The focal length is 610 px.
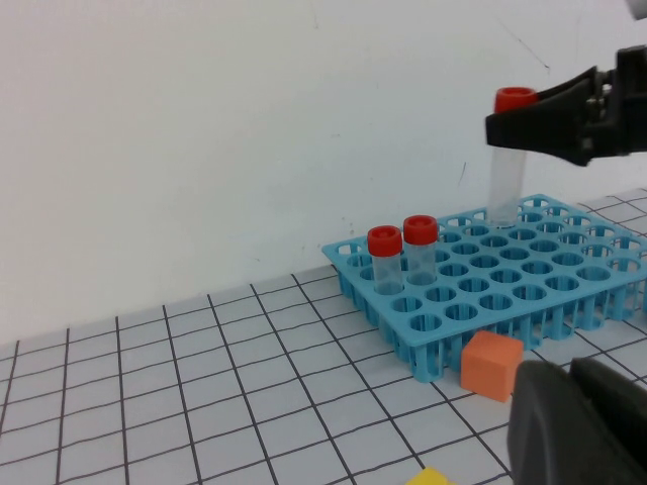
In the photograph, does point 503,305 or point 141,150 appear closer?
point 503,305

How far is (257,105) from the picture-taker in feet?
2.039

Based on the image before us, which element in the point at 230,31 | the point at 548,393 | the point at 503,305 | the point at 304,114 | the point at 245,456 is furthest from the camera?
the point at 304,114

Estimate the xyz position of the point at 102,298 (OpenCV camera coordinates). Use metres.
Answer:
(-0.231, 0.053, 0.641)

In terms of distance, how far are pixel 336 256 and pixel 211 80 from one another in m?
0.211

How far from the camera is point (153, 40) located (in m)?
0.566

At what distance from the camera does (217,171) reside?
63.3cm

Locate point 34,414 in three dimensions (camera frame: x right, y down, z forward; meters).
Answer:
(-0.239, 0.138, 0.511)

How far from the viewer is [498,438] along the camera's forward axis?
43.5 cm

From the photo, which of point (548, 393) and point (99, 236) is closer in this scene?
point (548, 393)

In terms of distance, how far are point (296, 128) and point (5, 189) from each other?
0.283 meters

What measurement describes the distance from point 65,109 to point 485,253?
41.2cm

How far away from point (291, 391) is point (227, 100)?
0.292 m

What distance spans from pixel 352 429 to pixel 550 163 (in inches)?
19.06

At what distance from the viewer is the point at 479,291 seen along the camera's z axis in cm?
55.3

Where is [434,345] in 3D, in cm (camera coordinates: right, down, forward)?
(8.5, 7.7, 48.6)

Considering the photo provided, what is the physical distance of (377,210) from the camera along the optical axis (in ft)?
2.354

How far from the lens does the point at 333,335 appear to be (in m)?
0.578

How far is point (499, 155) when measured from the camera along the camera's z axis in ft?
1.513

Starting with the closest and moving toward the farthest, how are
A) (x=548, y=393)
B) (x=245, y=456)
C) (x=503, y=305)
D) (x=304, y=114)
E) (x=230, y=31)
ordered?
1. (x=548, y=393)
2. (x=245, y=456)
3. (x=503, y=305)
4. (x=230, y=31)
5. (x=304, y=114)

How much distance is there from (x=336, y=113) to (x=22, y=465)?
43.1cm

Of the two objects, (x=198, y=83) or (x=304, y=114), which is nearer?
(x=198, y=83)

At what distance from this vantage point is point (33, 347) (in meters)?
0.611
